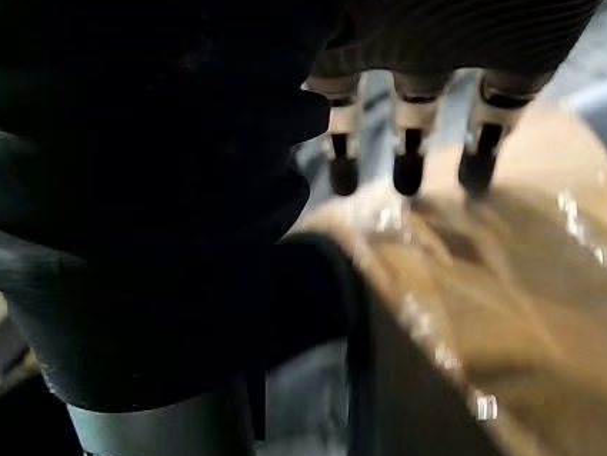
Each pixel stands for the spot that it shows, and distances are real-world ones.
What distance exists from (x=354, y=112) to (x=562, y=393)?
9.9 centimetres

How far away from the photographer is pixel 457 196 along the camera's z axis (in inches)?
6.15

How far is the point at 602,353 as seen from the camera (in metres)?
0.11

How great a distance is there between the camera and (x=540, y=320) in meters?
0.12

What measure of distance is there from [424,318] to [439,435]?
0.04 m

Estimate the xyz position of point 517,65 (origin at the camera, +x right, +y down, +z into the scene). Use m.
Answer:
(0.048, -0.037, 0.094)

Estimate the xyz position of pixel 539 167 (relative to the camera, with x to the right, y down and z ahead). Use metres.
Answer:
(0.089, -0.023, 0.156)

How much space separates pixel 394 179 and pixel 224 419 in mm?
98

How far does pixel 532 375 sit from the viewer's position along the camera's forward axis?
0.370 ft

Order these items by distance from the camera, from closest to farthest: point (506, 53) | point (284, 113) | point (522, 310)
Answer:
1. point (284, 113)
2. point (506, 53)
3. point (522, 310)

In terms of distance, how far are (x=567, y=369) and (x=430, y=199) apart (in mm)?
73

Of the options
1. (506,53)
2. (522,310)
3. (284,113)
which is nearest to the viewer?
(284,113)

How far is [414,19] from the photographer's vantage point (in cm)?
7.7

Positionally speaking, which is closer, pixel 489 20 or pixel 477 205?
pixel 489 20

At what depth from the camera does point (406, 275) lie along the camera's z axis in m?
0.14

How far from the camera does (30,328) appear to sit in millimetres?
71

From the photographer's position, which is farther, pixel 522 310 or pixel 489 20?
pixel 522 310

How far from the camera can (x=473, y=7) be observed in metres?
0.07

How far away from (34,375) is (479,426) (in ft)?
0.66

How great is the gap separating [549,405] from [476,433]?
0.093 feet

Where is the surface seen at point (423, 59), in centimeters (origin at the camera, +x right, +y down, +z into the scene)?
(2.6, -3.6, 9.1)

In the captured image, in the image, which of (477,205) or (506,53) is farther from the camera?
(477,205)

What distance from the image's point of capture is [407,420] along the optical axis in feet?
0.28
